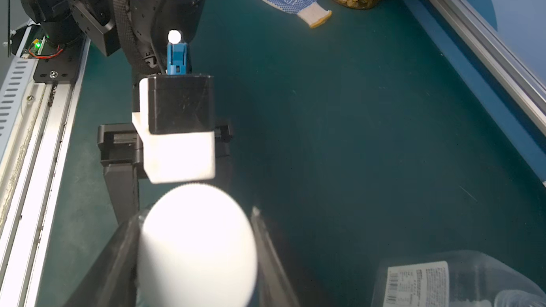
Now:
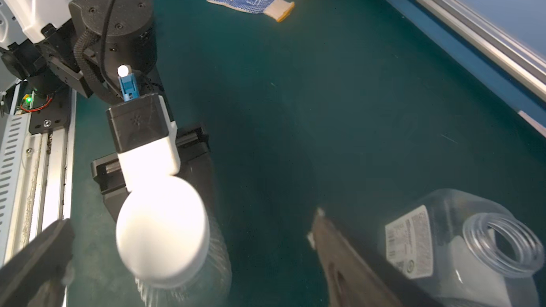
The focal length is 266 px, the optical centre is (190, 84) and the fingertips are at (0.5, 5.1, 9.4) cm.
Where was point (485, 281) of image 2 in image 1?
out of view
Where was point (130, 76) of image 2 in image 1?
[183, 45]
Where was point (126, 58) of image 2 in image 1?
[168, 23]
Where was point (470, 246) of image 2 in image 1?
out of view
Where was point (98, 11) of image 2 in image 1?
out of view
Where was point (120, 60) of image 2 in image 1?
[162, 24]
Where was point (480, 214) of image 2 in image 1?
[519, 292]
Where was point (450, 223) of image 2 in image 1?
[477, 290]
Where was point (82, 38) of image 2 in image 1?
out of view
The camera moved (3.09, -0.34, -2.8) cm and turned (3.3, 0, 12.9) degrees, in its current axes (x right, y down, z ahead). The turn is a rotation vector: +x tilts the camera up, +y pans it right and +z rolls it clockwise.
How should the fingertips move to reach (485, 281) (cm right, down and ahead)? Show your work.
In image 1: out of view, so can't triangulate
Depth ≈ 20.3 cm
Right of the camera ≈ 22.5 cm
Down from the camera ≈ 14.1 cm
From the fingertips = (right, down, depth) − fingertips = (22.5, 14.1, 20.3) − (0.5, 5.1, 9.4) = (22.0, 9.0, 10.9) cm
Is that point where the fingertips would close? no
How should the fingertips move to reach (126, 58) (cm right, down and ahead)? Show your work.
In image 1: (168, 23)
Lens distortion: small
With the camera's turn undone = (168, 23) rotated by (-3.3, 0, -12.9) degrees = (157, 45)
Disparity in x = 157 − 126 = 31 px
Pixels from centre = 157 − 190 = -33 px
Depth = (focal length × move right − pixels from centre × move ahead) / disparity = (266 × 3.09 − (-33) × (-2.8)) / 31 = (821.94 − 92.4) / 31 = 729.54 / 31 = 23.5 cm
Right of the camera ≈ -5.6 cm
Down from the camera ≈ -2.1 cm
From the fingertips = (right, down, depth) − fingertips = (-5.6, -2.1, 23.5) − (0.5, 5.1, 9.4) = (-6.1, -7.2, 14.1) cm
Is that point where the fingertips would close? no
